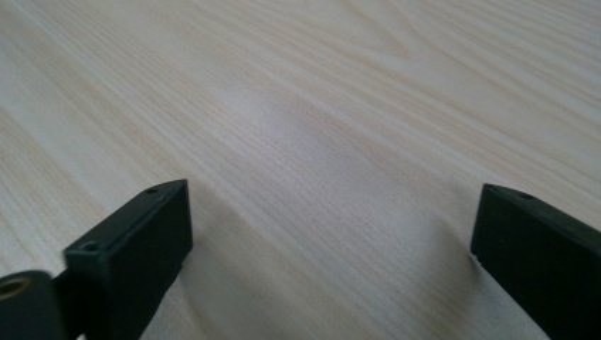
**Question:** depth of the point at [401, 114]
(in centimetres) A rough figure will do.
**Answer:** Around 12 cm.

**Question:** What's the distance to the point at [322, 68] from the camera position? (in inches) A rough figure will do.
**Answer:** It's 5 in away.

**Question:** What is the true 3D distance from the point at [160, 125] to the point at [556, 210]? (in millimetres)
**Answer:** About 127 mm, straight-line.

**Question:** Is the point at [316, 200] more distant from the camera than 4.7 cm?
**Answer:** yes

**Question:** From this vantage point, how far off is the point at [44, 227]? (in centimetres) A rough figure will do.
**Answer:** About 10 cm from the camera.

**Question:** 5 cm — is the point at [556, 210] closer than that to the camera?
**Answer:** no

